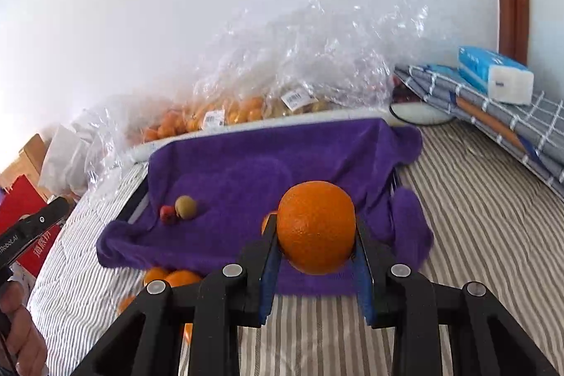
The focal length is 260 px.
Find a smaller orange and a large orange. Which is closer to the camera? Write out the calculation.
Smaller orange: pixel (181, 278), depth ≈ 17.0 cm
Large orange: pixel (314, 212), depth ≈ 9.9 cm
Comparison: 9.9 < 17.0
Closer: large orange
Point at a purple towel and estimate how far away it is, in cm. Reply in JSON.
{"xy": [239, 175], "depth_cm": 32.1}
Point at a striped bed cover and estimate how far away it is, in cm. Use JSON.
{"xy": [319, 336], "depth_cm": 15.5}
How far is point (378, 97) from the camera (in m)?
0.34
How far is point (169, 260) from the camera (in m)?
0.19
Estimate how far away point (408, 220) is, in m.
0.19
